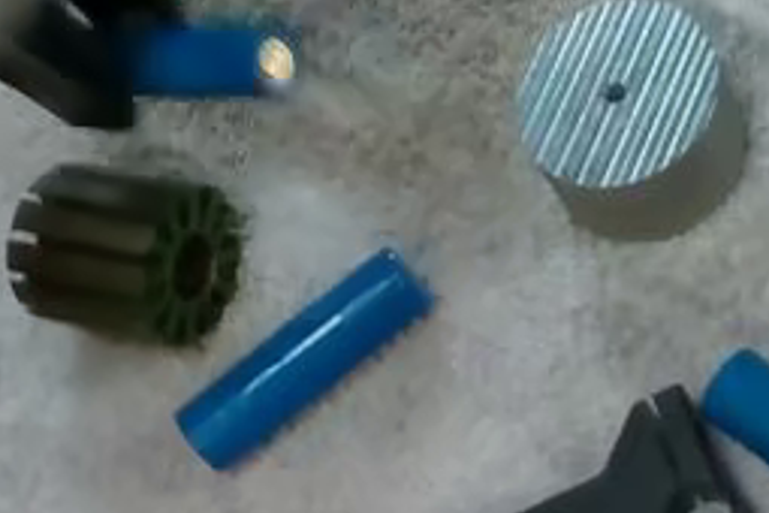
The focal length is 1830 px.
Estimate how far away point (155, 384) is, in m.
0.458
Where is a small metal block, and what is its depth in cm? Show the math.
Position in the image: (625, 110)
Edge pixels: (577, 13), (684, 226)
Size in the image = sqrt((684 - 577)**2 + (226 - 13)**2) = 238 px
Physical size ~ 5.7 cm
Depth = focal length * physical size / size in the image = 1830 * 5.7 / 238 = 43.8 cm
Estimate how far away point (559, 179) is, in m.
0.414
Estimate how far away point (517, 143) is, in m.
0.456
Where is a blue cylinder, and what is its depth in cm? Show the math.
Position in the image: (378, 300)
Edge pixels: (194, 449), (412, 273)
Size in the image = sqrt((412 - 194)**2 + (449 - 273)**2) = 280 px
Physical size ~ 6.5 cm
Depth = focal length * physical size / size in the image = 1830 * 6.5 / 280 = 42.5 cm
